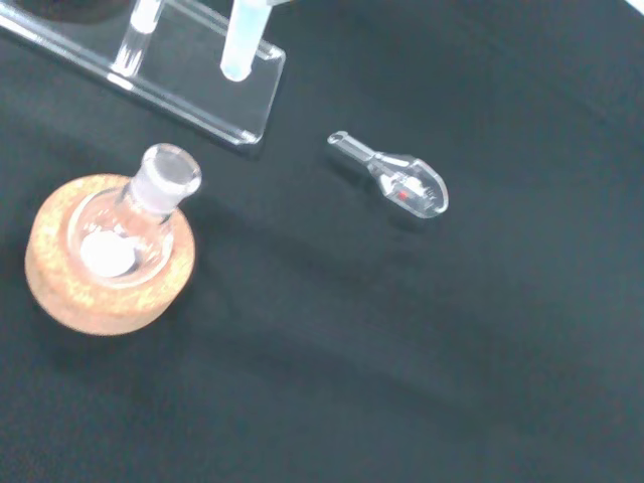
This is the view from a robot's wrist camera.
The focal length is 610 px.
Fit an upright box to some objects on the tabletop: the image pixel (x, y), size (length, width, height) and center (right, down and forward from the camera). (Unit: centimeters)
small glass flask: [120, 236]; [4.8, 3.7, 9.8]; [-9.3, -0.4, 29.6] cm

